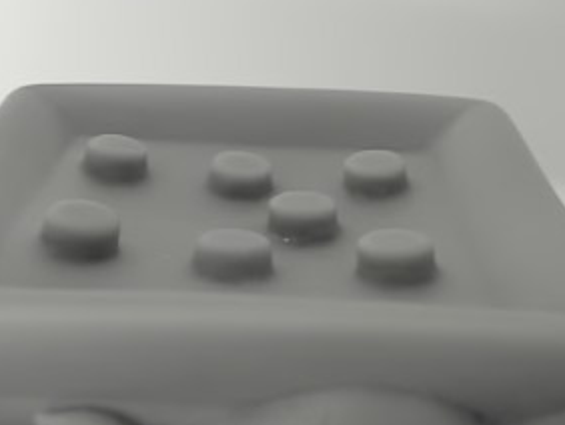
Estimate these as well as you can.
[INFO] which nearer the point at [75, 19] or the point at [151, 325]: The point at [151, 325].
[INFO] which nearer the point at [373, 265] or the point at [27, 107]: The point at [373, 265].
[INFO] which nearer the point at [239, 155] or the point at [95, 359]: The point at [95, 359].
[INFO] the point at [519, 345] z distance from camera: 7.1 cm.
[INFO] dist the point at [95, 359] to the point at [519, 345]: 2.9 cm.
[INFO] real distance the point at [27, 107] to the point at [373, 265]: 4.4 cm.
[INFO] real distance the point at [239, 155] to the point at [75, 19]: 15.2 cm.
